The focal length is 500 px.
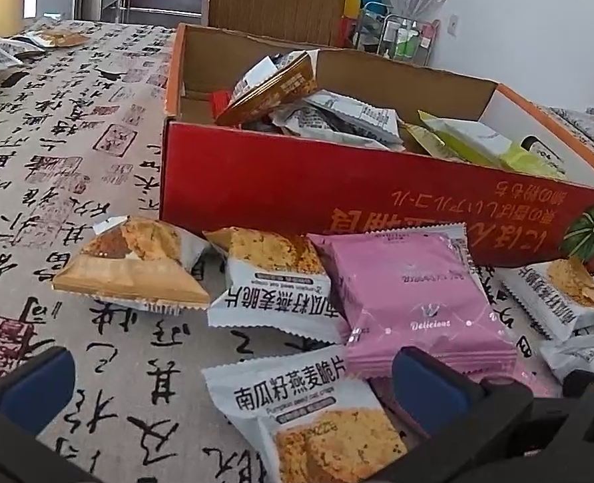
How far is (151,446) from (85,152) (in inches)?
8.98

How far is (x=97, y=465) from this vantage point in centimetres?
14.8

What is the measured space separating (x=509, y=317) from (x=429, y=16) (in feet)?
7.23

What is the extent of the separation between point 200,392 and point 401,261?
0.10 meters

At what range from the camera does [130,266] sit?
19.4cm

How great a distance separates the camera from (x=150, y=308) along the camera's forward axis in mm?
205

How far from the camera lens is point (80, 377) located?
0.18 m

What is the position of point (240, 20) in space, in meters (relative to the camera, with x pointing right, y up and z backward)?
(-0.129, 0.544, -1.141)

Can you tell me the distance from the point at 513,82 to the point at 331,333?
156.9 cm

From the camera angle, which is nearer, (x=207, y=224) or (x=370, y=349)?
(x=370, y=349)

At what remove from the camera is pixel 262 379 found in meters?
0.18

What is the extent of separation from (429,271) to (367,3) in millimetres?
2637

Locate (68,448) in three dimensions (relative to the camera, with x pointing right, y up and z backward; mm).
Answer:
(-76, -72, -148)

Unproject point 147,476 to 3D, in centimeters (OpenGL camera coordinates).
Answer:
(-4.9, -8.1, -15.1)

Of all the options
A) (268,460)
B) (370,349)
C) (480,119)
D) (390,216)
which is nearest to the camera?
(268,460)

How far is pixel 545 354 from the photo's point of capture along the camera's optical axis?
243 mm

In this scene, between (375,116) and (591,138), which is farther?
(591,138)

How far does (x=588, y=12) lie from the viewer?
110.5cm

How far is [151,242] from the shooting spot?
204 millimetres

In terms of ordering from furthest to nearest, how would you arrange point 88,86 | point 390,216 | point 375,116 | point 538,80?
point 538,80 → point 88,86 → point 375,116 → point 390,216

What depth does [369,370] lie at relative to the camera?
0.602 feet

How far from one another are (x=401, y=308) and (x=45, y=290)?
0.16 metres
